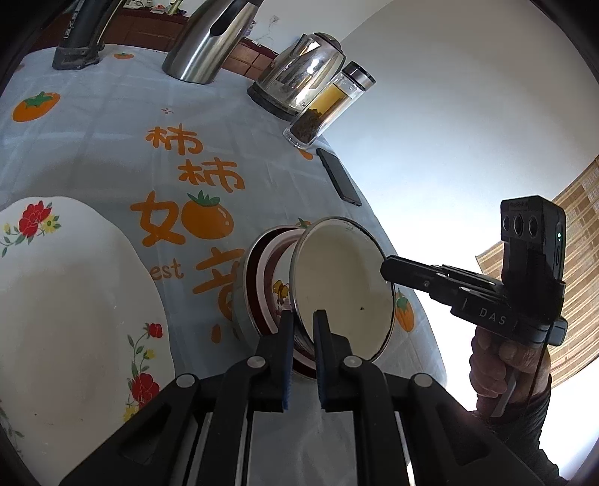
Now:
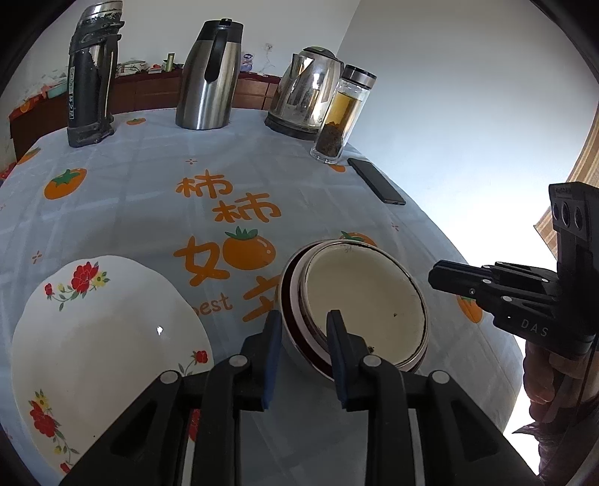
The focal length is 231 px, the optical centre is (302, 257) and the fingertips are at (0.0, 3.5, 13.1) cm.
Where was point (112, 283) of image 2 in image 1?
[63, 231]
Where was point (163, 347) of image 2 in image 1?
[111, 314]
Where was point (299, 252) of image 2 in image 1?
[268, 233]
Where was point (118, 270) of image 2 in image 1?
[73, 217]
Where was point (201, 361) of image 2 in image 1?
[155, 335]
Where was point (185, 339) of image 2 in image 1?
[138, 309]
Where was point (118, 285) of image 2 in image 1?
[70, 234]
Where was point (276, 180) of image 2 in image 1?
[246, 152]
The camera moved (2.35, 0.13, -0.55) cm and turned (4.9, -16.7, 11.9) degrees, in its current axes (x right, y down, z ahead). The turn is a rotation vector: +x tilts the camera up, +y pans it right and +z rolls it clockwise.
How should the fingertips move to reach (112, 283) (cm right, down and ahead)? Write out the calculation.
In image 1: (63, 231)
Lens distortion: too large to triangulate
Depth by eye ~ 12.9 cm
Right of the camera ~ -14.2 cm
Down from the camera ~ 2.0 cm
From the fingertips = (right, down, depth) - fingertips = (-14.2, 2.0, 12.9) - (0.0, 3.5, 13.1) = (-14.2, -1.5, -0.2) cm
Would the fingertips close on that exact spot? no
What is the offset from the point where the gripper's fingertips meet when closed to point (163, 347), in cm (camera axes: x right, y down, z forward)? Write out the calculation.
In image 1: (111, 314)
Lens distortion: too large to triangulate
Depth by eye ~ 13.3 cm
Right of the camera ~ -9.8 cm
Down from the camera ~ 6.3 cm
From the fingertips = (right, down, depth) - fingertips = (-9.8, 6.3, 13.3) - (0.0, 3.5, 13.1) = (-9.8, 2.8, 0.2) cm
Would the fingertips close on that exact spot? no
